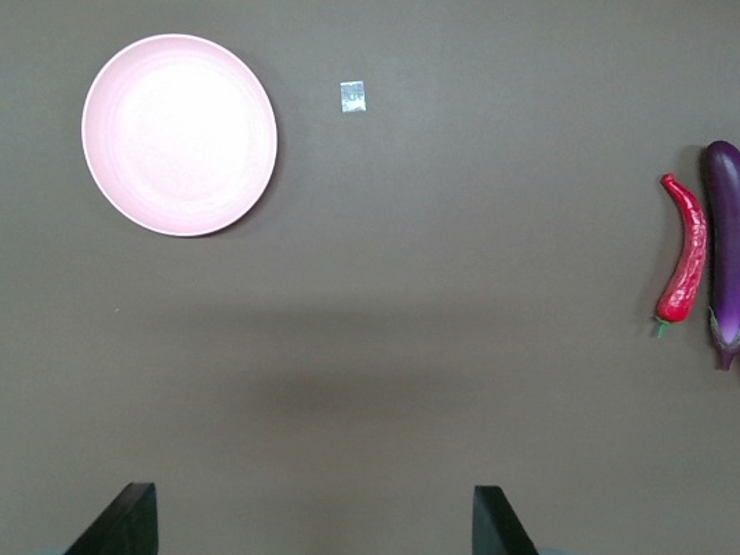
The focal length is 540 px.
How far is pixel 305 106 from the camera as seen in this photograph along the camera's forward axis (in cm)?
55.9

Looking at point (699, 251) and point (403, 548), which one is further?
point (403, 548)

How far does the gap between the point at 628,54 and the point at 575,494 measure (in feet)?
1.62

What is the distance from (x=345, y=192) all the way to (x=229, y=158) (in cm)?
12.7

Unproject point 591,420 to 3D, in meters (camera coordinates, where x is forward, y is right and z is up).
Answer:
(0.624, 0.257, -0.167)

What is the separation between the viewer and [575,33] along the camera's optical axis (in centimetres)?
55.8

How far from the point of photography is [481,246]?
589mm

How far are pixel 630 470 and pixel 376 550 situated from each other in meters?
0.32

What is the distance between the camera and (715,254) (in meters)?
0.59

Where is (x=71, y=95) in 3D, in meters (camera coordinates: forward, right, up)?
(0.549, -0.312, 0.189)

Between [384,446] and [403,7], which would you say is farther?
[384,446]

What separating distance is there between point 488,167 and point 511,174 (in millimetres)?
26

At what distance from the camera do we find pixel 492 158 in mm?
575

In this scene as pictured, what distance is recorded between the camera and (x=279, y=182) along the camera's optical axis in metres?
0.57

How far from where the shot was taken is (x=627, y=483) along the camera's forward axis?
0.64m

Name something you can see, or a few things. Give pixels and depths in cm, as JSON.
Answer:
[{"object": "chili", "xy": [695, 251], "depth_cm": 58.0}, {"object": "eggplant", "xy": [732, 250], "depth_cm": 57.1}, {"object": "pink plate", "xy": [180, 134], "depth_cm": 55.4}]

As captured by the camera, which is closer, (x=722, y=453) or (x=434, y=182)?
(x=434, y=182)

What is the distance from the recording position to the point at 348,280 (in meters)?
0.59
